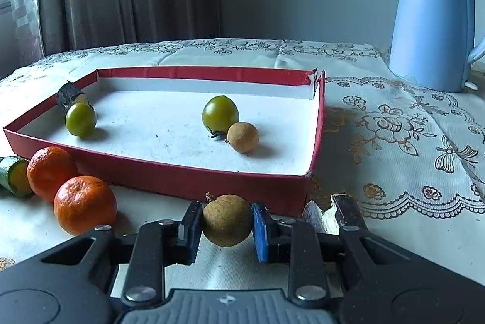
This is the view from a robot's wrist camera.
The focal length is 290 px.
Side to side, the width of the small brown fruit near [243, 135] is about 2.6 centimetres.
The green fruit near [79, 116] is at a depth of 27.3 centimetres.
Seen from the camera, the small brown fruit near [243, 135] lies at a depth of 23.7 centimetres.
